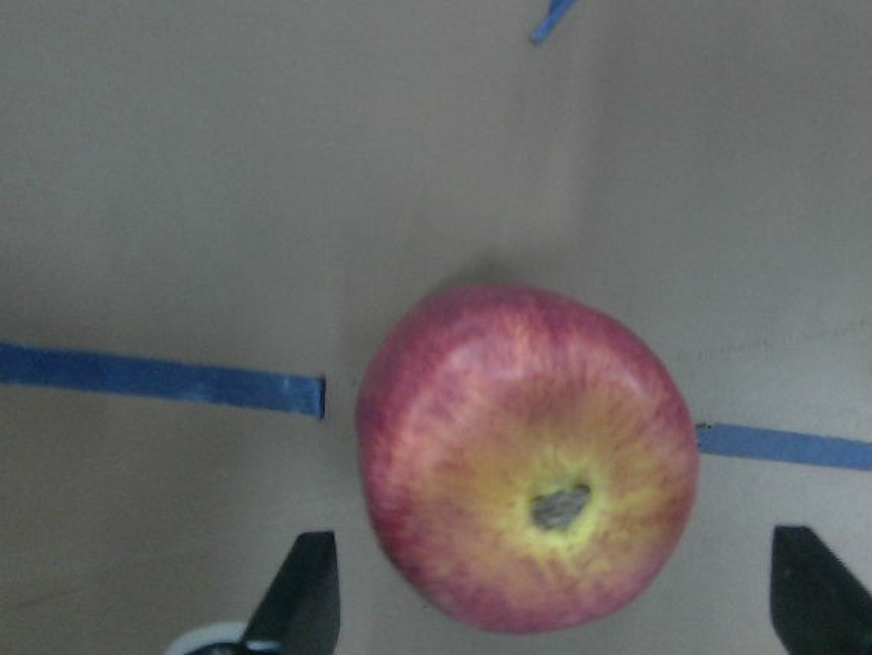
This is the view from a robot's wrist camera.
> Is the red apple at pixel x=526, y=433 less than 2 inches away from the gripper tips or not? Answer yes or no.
yes
